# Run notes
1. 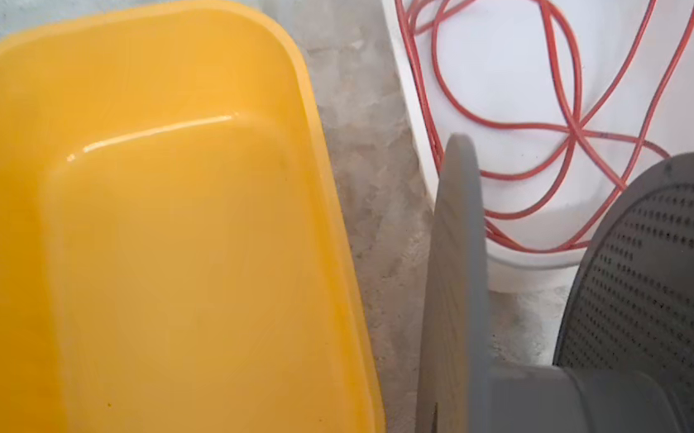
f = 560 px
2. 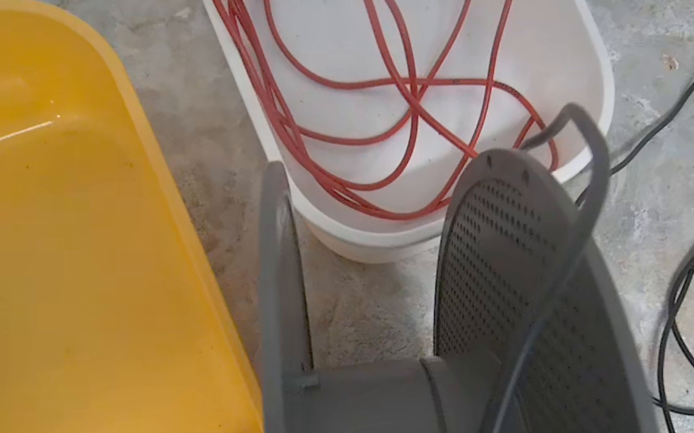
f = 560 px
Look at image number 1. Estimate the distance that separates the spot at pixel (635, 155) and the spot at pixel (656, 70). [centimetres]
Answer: 5.5
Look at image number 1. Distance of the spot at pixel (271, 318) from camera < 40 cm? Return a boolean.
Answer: True
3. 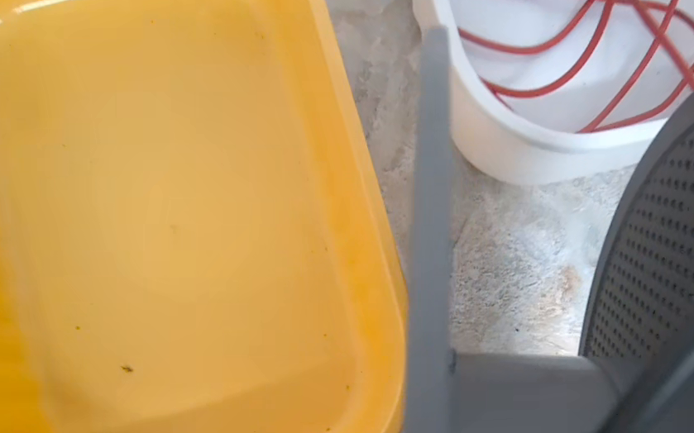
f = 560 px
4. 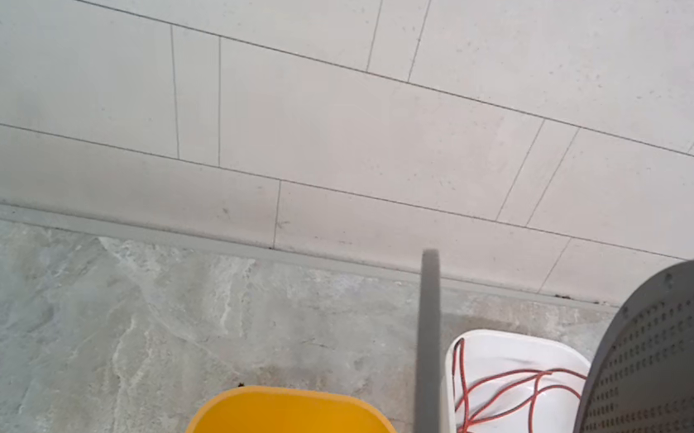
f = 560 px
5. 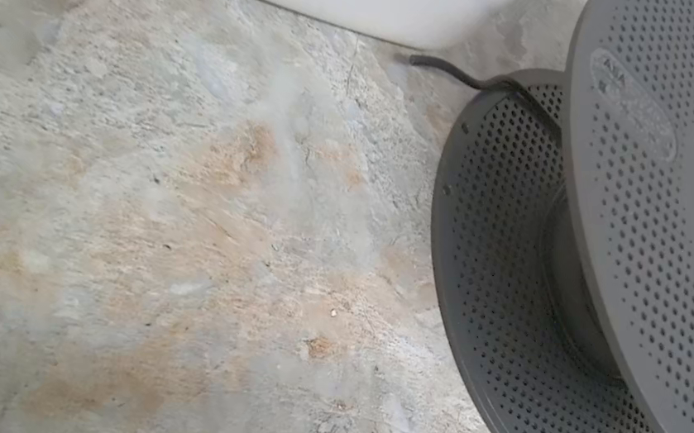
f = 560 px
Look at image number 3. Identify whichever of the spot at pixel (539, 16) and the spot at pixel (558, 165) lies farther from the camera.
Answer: spot at pixel (539, 16)
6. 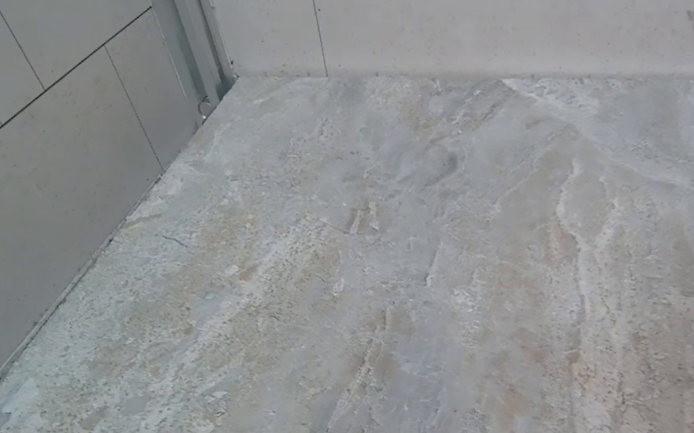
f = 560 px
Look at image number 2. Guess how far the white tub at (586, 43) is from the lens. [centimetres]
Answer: 27.6
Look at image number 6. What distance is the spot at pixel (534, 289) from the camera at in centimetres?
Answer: 23.6
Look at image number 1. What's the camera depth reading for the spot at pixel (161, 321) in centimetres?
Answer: 29.1
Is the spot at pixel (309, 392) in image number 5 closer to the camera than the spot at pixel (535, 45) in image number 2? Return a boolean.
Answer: True
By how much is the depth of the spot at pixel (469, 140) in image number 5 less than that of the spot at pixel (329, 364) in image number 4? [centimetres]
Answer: 29.2
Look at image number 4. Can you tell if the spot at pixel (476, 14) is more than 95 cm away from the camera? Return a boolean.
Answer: False
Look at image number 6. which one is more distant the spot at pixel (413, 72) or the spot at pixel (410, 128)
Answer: spot at pixel (413, 72)
